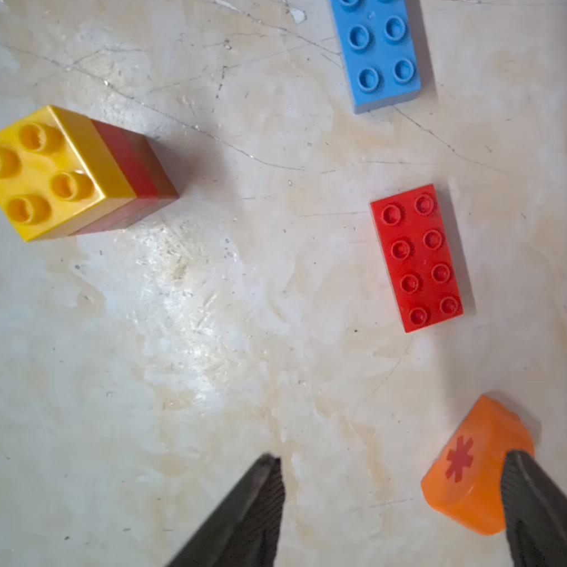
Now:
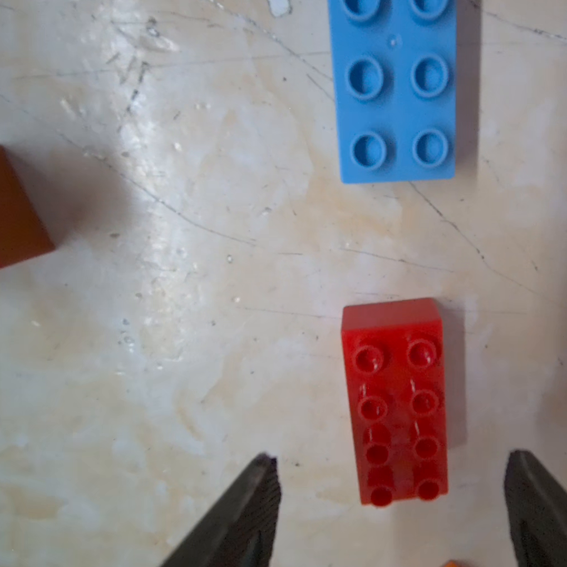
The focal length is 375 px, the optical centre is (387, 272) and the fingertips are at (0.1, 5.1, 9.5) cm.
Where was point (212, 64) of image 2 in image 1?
[264, 59]
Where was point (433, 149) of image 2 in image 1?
[405, 71]
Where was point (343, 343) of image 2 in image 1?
[373, 213]
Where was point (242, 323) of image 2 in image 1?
[304, 227]
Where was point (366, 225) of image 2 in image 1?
[373, 142]
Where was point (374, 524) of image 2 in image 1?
[419, 371]
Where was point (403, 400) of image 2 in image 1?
[419, 240]
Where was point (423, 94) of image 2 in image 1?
[393, 39]
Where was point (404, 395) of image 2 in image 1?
[419, 236]
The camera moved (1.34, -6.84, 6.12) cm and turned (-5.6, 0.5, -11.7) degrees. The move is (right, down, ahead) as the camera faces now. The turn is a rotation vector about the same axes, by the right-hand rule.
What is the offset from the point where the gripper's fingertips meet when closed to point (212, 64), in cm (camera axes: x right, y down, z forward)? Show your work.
In image 1: (264, 59)
Lens distortion: small
With the camera's turn undone = (264, 59) rotated by (5.6, -0.5, 11.7) degrees = (305, -16)
Disparity in x = 305 - 212 = 93 px
Pixels from centre = 305 - 387 = -82 px
Depth = (focal length × move right - pixels from centre × move ahead) / disparity = (375 × 1.34 - (-82) × 6.12) / 93 = (502.5 - (-501.84)) / 93 = 1004.34 / 93 = 10.8 cm
Right of the camera ≈ -5.1 cm
Down from the camera ≈ -5.6 cm
From the fingertips = (right, down, depth) - fingertips = (-5.1, -5.6, 10.8) - (0.1, 5.1, 9.5) = (-5.2, -10.7, 1.3) cm
Would the fingertips close on that exact spot? no
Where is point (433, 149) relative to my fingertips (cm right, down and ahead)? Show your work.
In image 1: (405, 71)
Lens distortion: small, but non-square pixels can throw off triangulation
Depth by eye ≈ 10.6 cm
Right of the camera ≈ 1.3 cm
Down from the camera ≈ -3.2 cm
From the fingertips = (right, down, depth) - fingertips = (1.3, -3.2, 10.6) - (0.1, 5.1, 9.5) = (1.2, -8.3, 1.1) cm
Would the fingertips close on that exact spot? no
